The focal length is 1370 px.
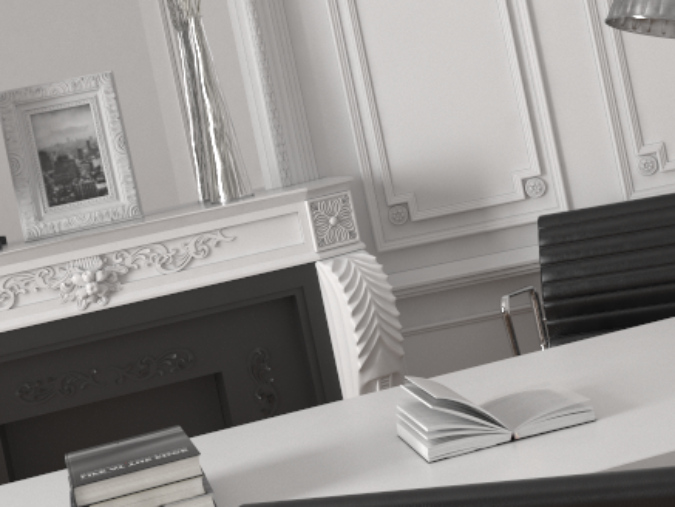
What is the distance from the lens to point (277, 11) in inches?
159

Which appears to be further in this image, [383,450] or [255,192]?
[255,192]

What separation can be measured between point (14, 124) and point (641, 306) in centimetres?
182

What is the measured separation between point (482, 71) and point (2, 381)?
5.36 feet

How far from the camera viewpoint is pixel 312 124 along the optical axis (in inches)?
162

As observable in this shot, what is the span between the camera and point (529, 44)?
4029 millimetres

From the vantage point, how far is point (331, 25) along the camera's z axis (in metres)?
4.06

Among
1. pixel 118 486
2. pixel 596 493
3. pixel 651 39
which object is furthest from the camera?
pixel 651 39

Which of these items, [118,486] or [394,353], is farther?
[394,353]

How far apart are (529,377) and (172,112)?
68.6 inches

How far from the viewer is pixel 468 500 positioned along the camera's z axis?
1.33 meters

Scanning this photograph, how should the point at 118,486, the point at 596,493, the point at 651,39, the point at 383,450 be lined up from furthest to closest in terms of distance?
the point at 651,39 > the point at 383,450 > the point at 118,486 > the point at 596,493

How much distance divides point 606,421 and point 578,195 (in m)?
1.98

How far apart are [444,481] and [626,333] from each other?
0.94m

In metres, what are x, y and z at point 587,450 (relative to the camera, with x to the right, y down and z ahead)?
(0.37, 0.29, 2.02)

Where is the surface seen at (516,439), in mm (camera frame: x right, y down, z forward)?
(281, 290, 2170)

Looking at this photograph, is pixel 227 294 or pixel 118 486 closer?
pixel 118 486

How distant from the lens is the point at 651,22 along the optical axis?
2.49 metres

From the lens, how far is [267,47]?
4.01 meters

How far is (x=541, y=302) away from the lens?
4.11 meters

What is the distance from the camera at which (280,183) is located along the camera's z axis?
4.04m

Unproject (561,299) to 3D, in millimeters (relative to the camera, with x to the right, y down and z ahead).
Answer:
(622, 124, 3805)

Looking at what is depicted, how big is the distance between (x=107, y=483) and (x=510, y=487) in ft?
2.86
